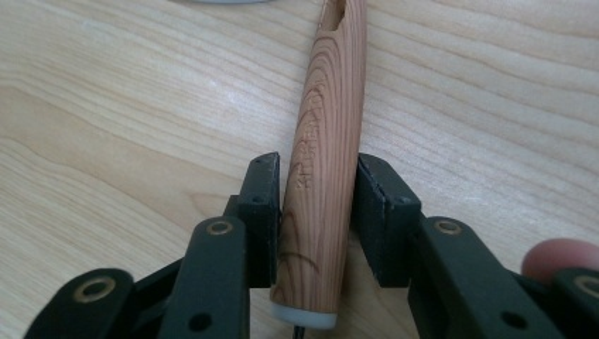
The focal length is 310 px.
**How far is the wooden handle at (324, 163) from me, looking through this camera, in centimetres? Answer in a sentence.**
From the lens, the wooden handle at (324, 163) is about 8.4 cm away.

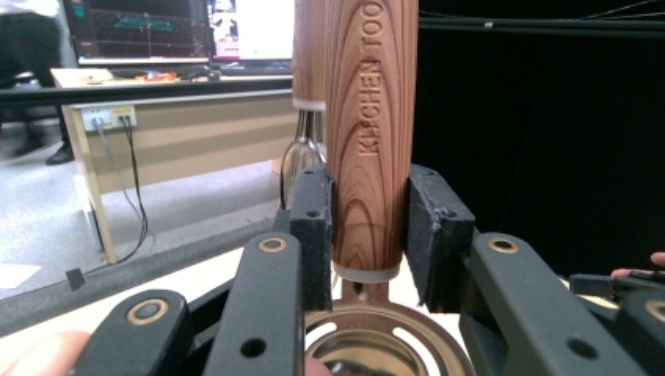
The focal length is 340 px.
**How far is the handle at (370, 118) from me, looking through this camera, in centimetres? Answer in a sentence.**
From the lens, the handle at (370, 118) is about 9.3 cm away.

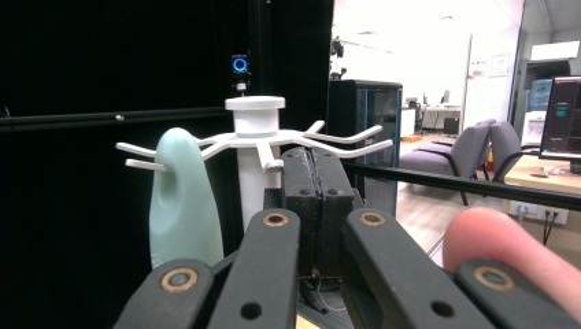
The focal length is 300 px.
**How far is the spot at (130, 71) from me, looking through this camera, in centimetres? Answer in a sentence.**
From the lens, the spot at (130, 71) is about 102.9 cm away.

